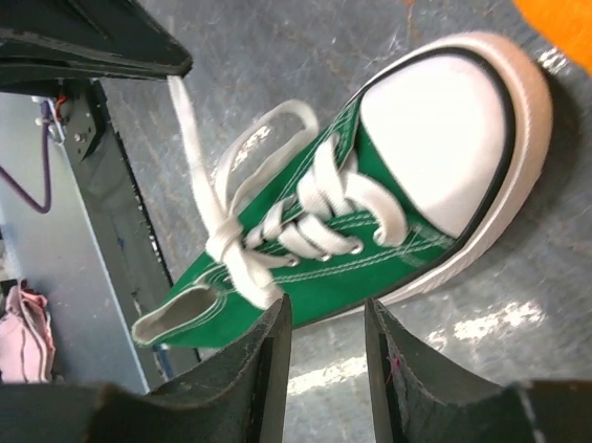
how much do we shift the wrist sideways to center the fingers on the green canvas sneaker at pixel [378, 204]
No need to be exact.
Estimate: 2 cm right.
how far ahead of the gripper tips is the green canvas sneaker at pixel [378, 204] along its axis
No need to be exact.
4 cm in the pointing direction.
